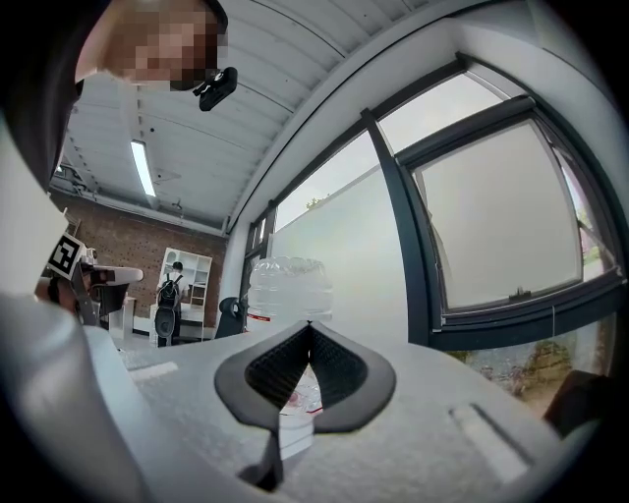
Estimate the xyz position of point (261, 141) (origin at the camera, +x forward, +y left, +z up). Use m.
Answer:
(1.487, 0.605, 1.272)

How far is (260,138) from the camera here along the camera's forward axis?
1436mm

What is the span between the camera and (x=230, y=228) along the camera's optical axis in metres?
3.189

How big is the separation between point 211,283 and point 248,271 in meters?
1.285

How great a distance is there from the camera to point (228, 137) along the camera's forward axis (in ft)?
4.479

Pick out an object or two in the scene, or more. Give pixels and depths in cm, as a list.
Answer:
- bottle [288,286]: 33.2 cm

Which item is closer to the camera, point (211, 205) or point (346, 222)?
point (346, 222)

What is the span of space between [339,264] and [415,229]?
51.3cm

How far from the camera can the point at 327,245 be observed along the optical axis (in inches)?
42.30

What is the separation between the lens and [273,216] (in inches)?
82.23

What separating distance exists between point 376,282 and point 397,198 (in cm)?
42.4

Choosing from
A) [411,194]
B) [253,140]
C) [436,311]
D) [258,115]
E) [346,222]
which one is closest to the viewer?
[436,311]

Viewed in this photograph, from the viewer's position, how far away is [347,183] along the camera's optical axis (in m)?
1.057

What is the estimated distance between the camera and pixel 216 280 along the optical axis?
3001 mm

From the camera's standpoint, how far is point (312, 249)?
1215mm

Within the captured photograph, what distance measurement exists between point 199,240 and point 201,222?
0.419 meters

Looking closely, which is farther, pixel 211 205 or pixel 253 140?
pixel 211 205

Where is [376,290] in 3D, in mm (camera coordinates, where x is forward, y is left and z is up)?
(708, -326, -210)
